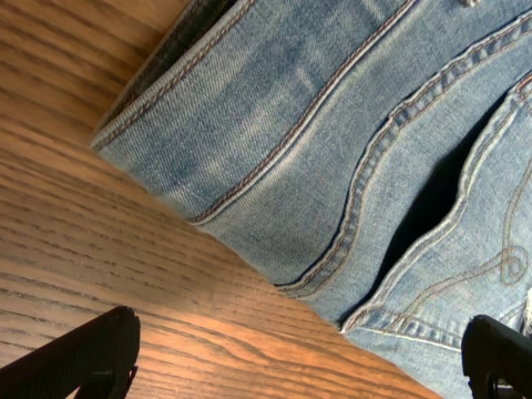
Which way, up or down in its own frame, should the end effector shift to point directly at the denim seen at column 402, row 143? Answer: up
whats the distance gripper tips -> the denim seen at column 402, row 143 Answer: roughly 89 millimetres
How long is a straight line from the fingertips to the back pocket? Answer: roughly 116 millimetres
